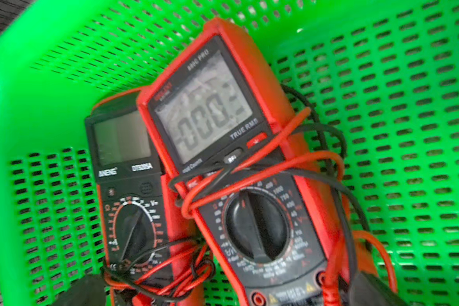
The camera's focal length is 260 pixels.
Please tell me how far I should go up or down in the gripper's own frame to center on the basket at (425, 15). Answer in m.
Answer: up: 0.081 metres
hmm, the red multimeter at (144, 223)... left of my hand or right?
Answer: left
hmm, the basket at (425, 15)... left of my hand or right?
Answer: right
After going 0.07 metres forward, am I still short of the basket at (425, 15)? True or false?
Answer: true
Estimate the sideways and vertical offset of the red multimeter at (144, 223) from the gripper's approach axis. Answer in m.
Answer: left: 0.063 metres; down: 0.055 metres
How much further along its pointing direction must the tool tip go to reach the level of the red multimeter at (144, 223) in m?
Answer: 0.090 metres
